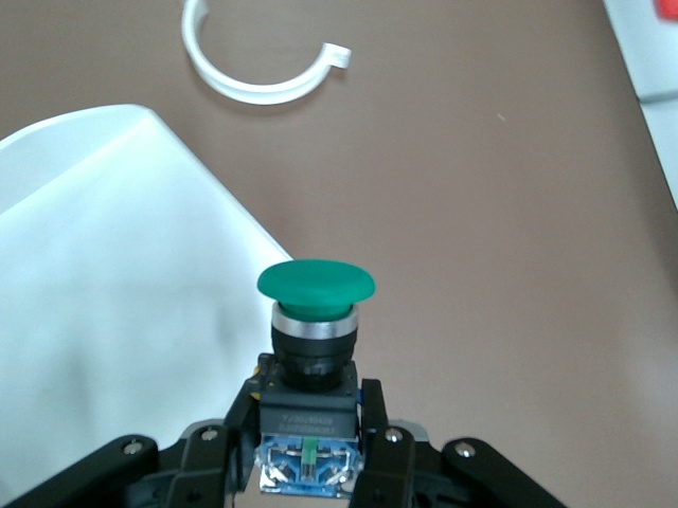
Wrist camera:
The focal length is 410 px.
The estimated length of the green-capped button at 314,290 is 3.7 centimeters.
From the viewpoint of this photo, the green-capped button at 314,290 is 12.6 centimeters away.
